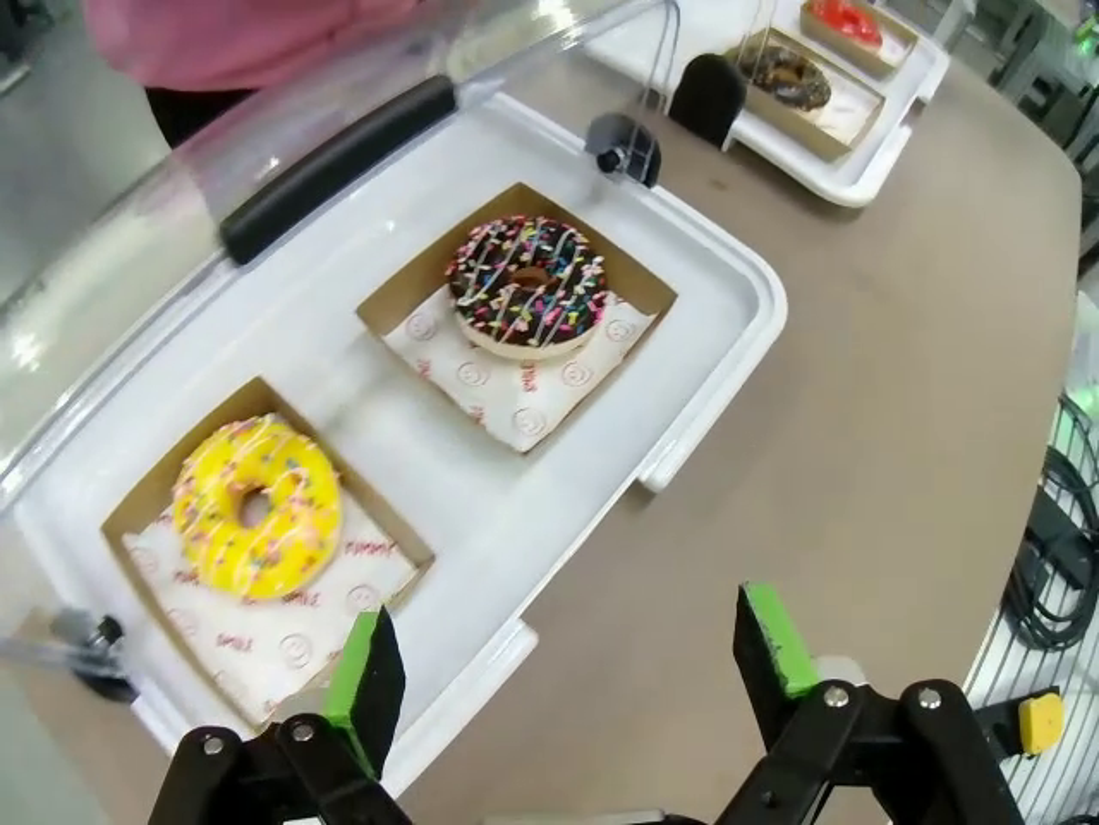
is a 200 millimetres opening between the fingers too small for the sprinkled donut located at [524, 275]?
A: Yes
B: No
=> B
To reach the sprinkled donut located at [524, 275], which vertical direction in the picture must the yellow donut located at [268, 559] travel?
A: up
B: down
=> A
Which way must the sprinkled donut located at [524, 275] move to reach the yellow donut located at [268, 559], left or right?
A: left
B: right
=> A
